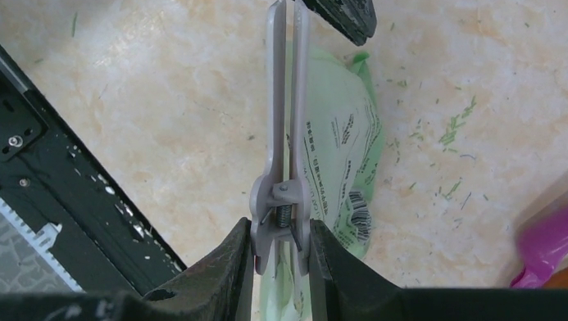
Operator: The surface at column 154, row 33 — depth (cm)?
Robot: 41.1 cm.
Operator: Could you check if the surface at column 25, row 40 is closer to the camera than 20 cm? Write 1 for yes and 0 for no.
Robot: 0
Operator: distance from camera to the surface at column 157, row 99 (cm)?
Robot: 42.1 cm.
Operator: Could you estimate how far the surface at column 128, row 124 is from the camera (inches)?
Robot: 16.8 in.
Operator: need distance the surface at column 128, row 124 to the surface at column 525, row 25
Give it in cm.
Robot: 47.5 cm.
